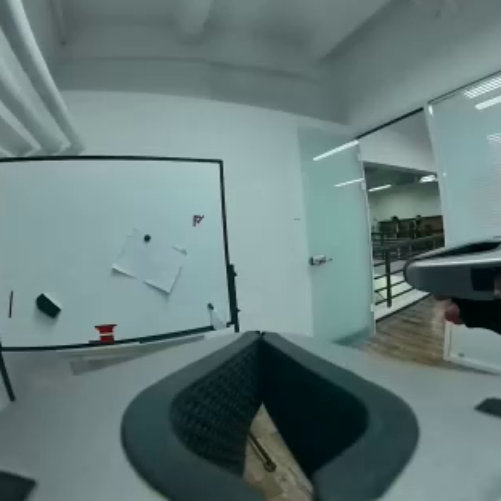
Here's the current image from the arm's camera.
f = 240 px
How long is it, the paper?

approx. 11.7 inches

